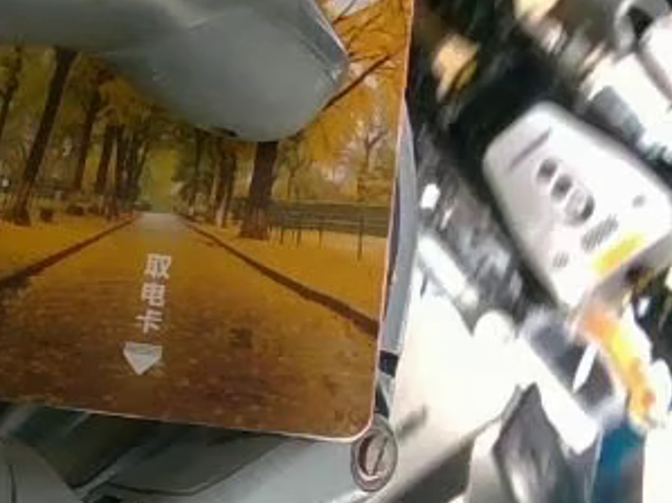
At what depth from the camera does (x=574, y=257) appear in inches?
69.64

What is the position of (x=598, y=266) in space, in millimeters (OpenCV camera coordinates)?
(473, 26, 1758)

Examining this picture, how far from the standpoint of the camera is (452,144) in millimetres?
1931

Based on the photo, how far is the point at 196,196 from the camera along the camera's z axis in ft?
0.389

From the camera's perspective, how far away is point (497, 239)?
1.906m

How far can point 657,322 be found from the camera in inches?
73.00

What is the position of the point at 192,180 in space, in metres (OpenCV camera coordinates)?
(-0.018, -0.009, 0.119)

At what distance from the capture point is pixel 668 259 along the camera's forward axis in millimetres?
1774

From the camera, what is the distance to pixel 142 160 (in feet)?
0.394

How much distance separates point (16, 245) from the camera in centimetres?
11.8

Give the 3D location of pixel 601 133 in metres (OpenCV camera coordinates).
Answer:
(0.481, -0.215, 1.768)

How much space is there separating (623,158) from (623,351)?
36.2 centimetres

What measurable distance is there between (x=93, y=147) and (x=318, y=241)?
0.101ft

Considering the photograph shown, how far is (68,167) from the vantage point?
0.120 m
